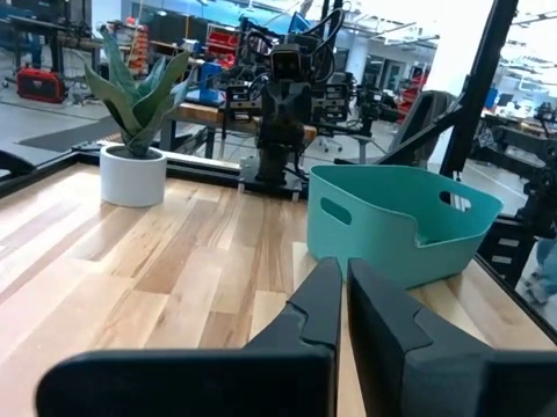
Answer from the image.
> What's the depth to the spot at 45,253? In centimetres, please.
45.4 centimetres
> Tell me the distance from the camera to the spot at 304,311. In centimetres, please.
7.3 centimetres
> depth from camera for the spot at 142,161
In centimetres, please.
59.2 centimetres
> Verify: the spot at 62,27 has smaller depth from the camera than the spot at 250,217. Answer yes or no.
no
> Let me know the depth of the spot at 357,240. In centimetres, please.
44.5 centimetres
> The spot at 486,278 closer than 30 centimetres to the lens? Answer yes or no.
no
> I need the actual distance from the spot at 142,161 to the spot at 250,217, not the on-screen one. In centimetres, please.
18.6 centimetres
